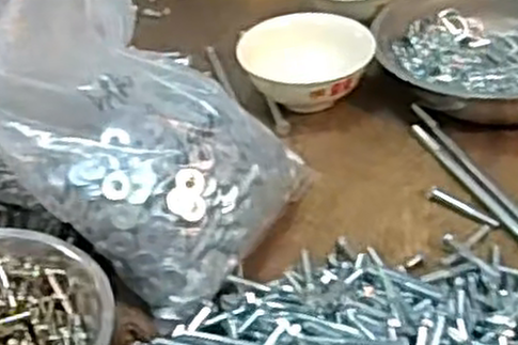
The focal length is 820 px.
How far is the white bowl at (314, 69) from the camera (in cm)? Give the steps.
Edges: (235, 56), (375, 56)
Physical size ≈ 14.7 cm
Apparent size = 375 - 235 = 140 px
Depth = focal length · physical size / apparent size = 820 · 14.7 / 140 = 86.1 cm
